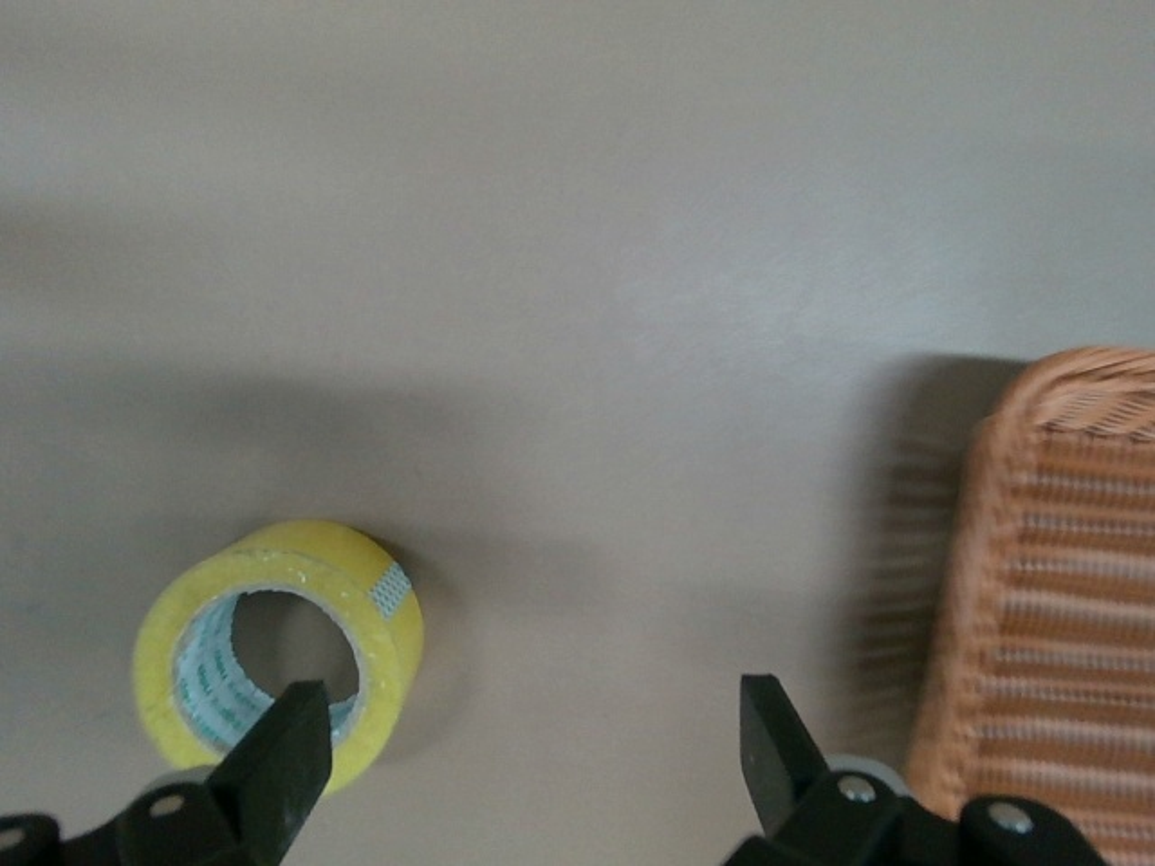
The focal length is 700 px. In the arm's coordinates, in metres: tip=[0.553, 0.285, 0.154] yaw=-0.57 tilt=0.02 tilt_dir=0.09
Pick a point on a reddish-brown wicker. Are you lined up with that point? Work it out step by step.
Reddish-brown wicker: pixel (1036, 708)
Spot straight below the gripper: (549, 532)
Gap right in the picture ~ 0.230 m
Gap up in the picture ~ -0.089 m
Picture right, in the arm's axes = (cos(yaw), sin(yaw)) = (cos(-0.57), sin(-0.57)) = (0.842, -0.540)
Picture up, in the arm's axes = (-sin(yaw), cos(yaw)) = (0.540, 0.842)
Move = gap right * picture right + gap up * picture up = 0.230 * (0.842, -0.540) + (-0.089) * (0.540, 0.842) = (0.146, -0.199) m
Target = tip + move = (0.553, 0.285) + (0.146, -0.199) = (0.699, 0.086) m
Length of the move = sqrt(0.146**2 + (-0.199)**2) = 0.247 m
Lined up (within 0.02 m)? 0.247 >= 0.02, so no
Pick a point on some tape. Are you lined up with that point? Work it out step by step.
Tape: pixel (199, 702)
Spot straight below the gripper: (549, 532)
Gap right in the picture ~ -0.139 m
Gap up in the picture ~ -0.057 m
Picture right, in the arm's axes = (cos(yaw), sin(yaw)) = (cos(-0.57), sin(-0.57)) = (0.842, -0.540)
Picture up, in the arm's axes = (-sin(yaw), cos(yaw)) = (0.540, 0.842)
Move = gap right * picture right + gap up * picture up = -0.139 * (0.842, -0.540) + (-0.057) * (0.540, 0.842) = (-0.148, 0.027) m
Target = tip + move = (0.553, 0.285) + (-0.148, 0.027) = (0.405, 0.312) m
Length of the move = sqrt((-0.148)**2 + 0.027**2) = 0.150 m
Lined up (within 0.02 m)? 0.150 >= 0.02, so no
